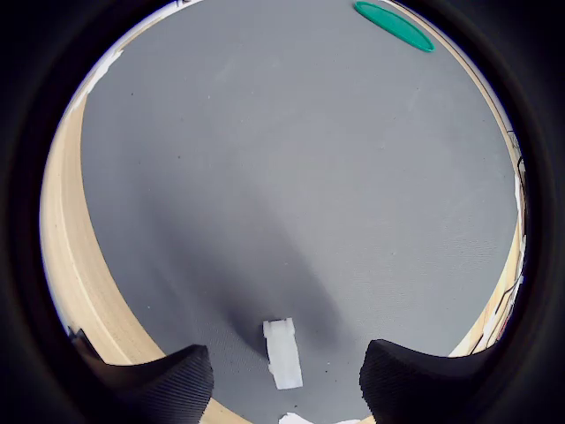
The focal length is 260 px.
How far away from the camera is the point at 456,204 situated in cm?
10.3

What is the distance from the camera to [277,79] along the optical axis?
3.77 inches

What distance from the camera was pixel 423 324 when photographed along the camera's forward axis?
0.101 metres

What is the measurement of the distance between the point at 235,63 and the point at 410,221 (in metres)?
0.112

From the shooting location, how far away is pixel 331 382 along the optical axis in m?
0.097

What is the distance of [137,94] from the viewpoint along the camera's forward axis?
9.0cm

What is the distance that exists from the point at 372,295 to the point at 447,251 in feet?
0.169

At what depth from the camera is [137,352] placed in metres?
0.090

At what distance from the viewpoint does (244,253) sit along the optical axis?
3.72 inches

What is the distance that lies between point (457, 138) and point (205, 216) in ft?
0.492

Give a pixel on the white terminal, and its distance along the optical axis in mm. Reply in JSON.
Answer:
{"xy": [283, 352], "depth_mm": 78}

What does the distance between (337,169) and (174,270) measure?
0.259ft

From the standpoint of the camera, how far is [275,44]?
0.314 ft

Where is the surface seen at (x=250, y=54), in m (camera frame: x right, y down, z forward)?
(-0.018, -0.083, 0.095)

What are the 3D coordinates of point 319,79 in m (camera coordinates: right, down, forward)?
(0.016, -0.065, 0.097)

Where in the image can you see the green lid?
(394,25)
